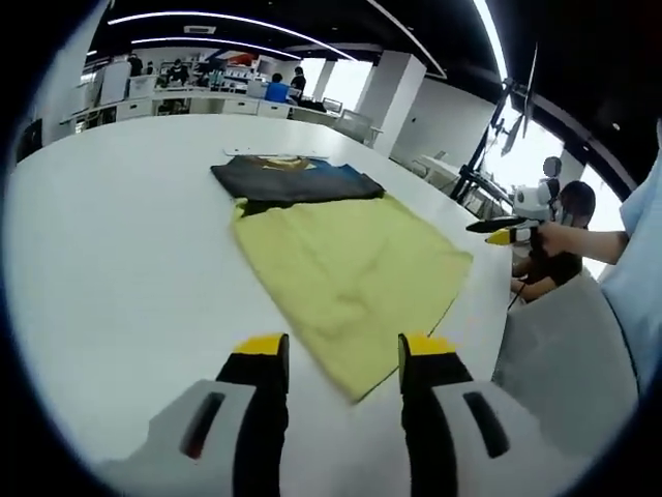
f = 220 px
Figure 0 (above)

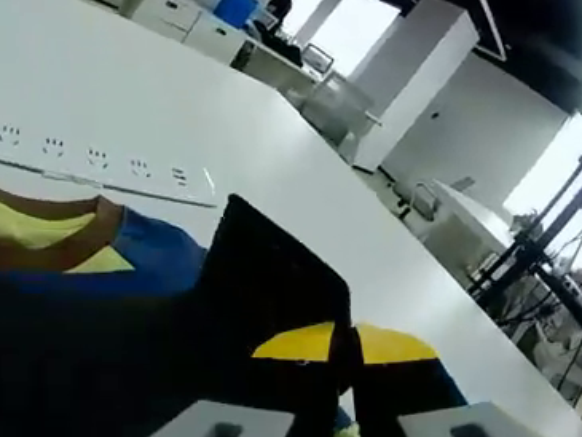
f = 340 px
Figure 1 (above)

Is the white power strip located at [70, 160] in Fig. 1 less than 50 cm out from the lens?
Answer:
yes
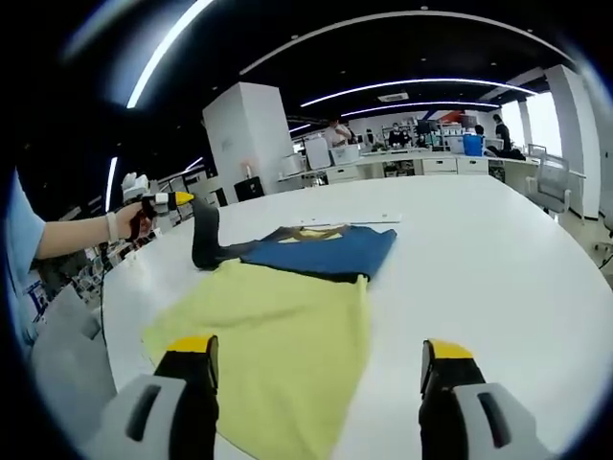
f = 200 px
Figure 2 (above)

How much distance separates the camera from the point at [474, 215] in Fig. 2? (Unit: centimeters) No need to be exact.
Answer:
~35 cm
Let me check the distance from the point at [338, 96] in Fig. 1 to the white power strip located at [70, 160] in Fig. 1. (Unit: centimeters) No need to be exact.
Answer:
~257 cm
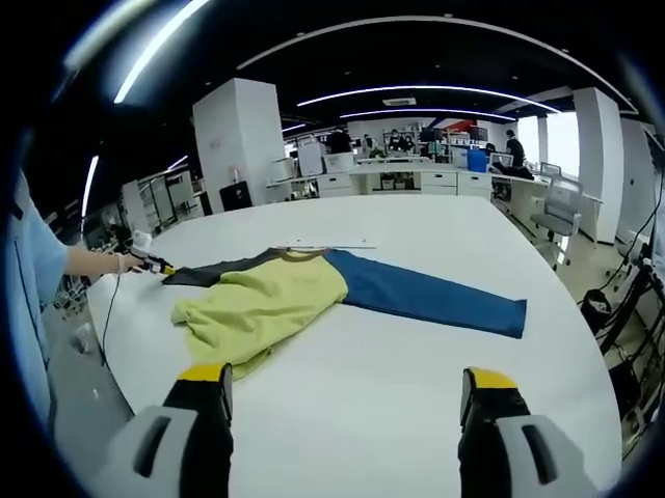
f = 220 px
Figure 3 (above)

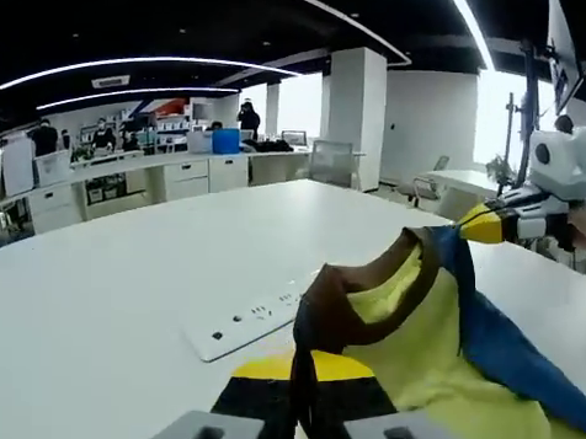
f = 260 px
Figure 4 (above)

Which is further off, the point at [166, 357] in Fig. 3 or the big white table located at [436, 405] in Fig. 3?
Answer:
the point at [166, 357] in Fig. 3
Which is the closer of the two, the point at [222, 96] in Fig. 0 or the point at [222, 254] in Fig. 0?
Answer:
the point at [222, 254] in Fig. 0
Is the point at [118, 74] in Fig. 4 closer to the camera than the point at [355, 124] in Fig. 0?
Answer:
no
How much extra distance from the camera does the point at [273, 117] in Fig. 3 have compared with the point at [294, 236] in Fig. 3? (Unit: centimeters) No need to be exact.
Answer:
~197 cm
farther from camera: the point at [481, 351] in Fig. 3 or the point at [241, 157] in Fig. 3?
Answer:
the point at [241, 157] in Fig. 3
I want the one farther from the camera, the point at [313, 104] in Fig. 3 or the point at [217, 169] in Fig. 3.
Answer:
the point at [313, 104] in Fig. 3
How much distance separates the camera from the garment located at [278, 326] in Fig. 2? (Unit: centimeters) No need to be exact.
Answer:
~22 cm
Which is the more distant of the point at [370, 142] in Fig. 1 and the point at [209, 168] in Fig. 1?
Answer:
the point at [370, 142] in Fig. 1
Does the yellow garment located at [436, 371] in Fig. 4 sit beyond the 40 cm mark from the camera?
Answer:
no
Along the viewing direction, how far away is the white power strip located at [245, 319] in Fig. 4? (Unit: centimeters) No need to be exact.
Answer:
~27 cm
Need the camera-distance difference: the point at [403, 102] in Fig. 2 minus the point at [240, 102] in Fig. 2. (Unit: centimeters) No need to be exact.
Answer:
~227 cm
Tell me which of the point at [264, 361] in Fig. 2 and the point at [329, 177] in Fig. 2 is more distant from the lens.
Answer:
the point at [329, 177] in Fig. 2
